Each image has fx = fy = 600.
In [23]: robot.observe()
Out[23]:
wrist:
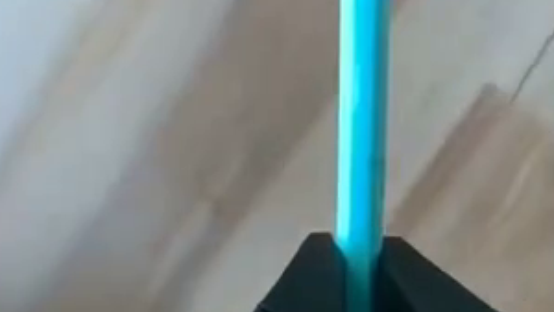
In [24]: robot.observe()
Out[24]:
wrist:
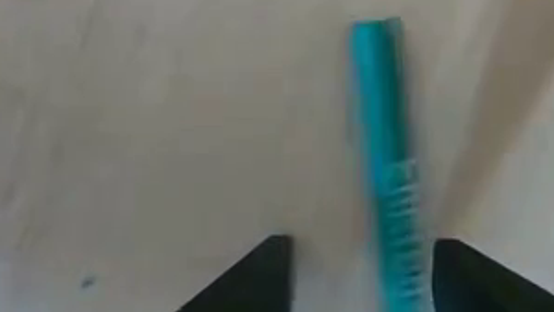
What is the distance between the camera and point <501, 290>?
8.0 centimeters

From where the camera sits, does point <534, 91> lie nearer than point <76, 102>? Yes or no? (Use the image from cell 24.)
No

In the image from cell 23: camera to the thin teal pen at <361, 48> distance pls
8.7 centimeters

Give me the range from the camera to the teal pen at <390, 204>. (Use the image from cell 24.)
10.1 centimeters

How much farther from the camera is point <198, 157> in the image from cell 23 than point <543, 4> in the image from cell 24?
6.3 centimeters

